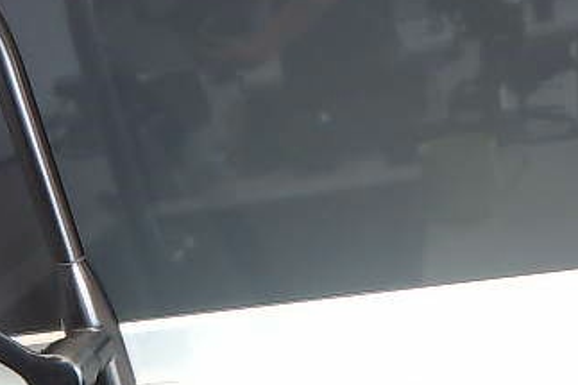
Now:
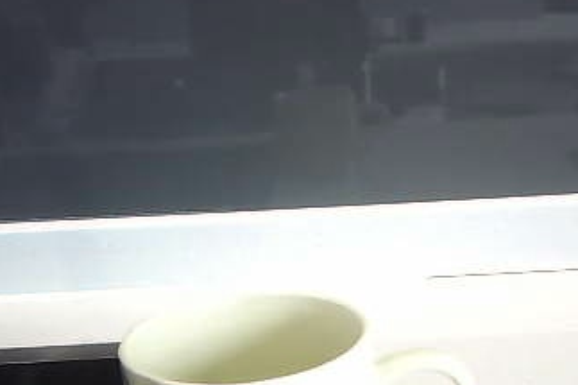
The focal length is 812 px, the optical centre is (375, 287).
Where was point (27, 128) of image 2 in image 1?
[225, 233]
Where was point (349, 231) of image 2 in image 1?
[507, 301]
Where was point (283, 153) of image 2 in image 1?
[442, 234]
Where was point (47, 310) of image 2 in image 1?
out of view
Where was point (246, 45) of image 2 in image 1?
[404, 146]
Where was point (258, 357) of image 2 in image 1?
out of view
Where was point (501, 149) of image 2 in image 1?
out of view
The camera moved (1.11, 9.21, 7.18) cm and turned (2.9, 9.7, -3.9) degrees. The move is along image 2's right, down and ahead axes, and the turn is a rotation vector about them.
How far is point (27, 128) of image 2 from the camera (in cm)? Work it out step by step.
In image 1: (225, 233)
Lens distortion: small
With the camera's turn undone = (225, 233) rotated by (-2.9, -9.7, 3.9) degrees = (80, 257)
Parallax in y = 257 - 128 = 129 px
Pixels from centre = 257 - 287 = -30 px
Depth = (focal length * move down - pixels from centre * move ahead) / parallax = (812 * 9.21 - (-30) * 7.18) / 129 = (7478.52 - (-215.4)) / 129 = 7693.92 / 129 = 59.6 cm
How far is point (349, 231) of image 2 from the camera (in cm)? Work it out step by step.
In image 1: (507, 301)
Lens distortion: small
With the camera's turn undone = (507, 301) rotated by (-2.9, -9.7, 3.9) degrees = (366, 346)
Parallax in y = 346 - 231 = 115 px
Pixels from centre = 346 - 287 = 59 px
Depth = (focal length * move down - pixels from centre * move ahead) / parallax = (812 * 9.21 - 59 * 7.18) / 115 = (7478.52 - 423.62) / 115 = 7054.9 / 115 = 61.3 cm
